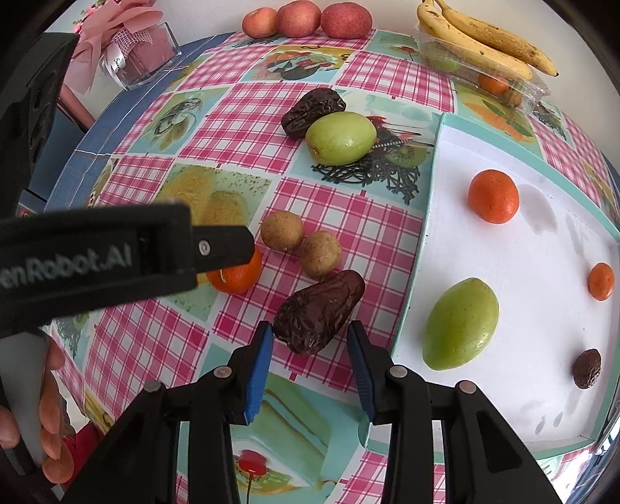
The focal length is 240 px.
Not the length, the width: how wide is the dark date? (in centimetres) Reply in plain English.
The dark date has a width of 2.9 cm.
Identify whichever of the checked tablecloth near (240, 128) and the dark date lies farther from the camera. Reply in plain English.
Comparing how far the checked tablecloth and the dark date are from the camera, the farther is the checked tablecloth.
